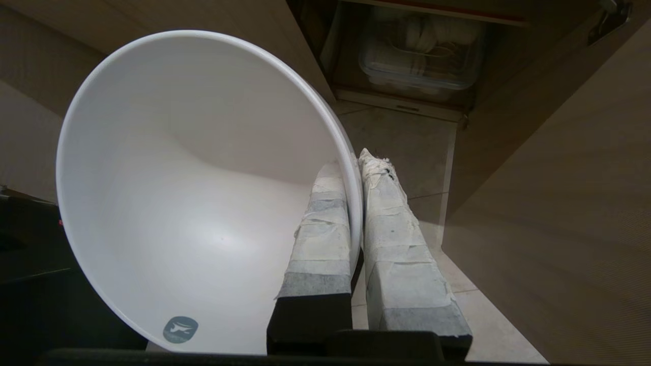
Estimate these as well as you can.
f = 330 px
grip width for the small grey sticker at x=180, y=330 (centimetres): 1.2
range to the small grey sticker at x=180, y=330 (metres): 0.137
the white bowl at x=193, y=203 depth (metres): 0.168
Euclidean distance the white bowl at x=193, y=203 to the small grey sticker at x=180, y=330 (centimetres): 6.0
